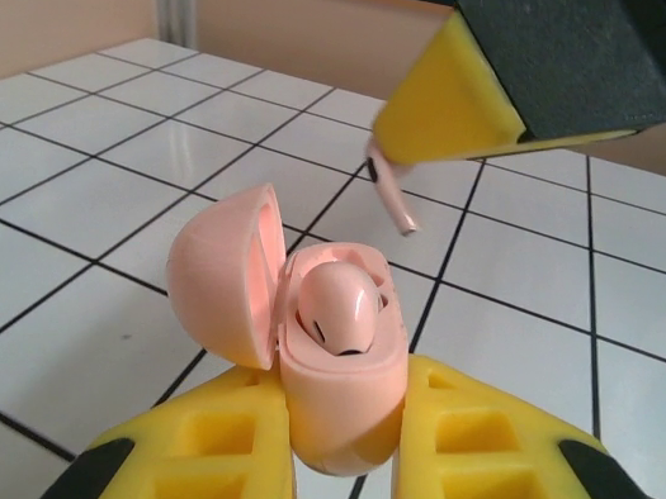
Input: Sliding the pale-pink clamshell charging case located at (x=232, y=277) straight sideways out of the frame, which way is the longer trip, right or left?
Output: right
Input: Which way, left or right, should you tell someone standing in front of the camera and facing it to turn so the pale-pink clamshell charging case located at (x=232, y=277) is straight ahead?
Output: right
